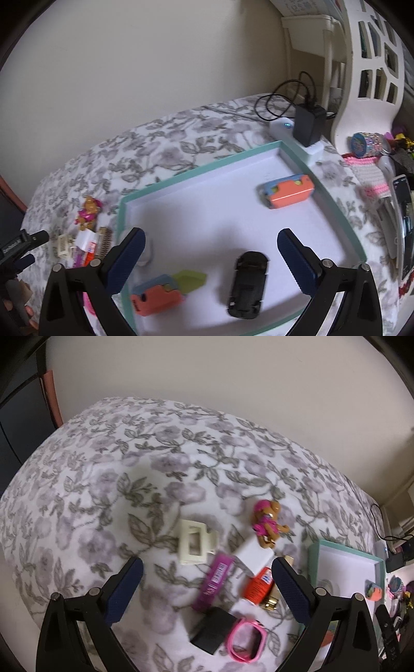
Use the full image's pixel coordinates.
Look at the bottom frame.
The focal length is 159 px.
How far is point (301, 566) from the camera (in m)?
0.213
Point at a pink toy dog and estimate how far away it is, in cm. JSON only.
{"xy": [266, 523], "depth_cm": 19.2}
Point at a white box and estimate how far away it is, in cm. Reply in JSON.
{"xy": [255, 555], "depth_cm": 18.8}
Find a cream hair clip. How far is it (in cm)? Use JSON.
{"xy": [194, 545], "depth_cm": 20.7}
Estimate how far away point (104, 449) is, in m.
0.291
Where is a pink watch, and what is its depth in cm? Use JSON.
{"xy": [246, 641], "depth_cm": 15.4}
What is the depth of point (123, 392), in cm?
46.5
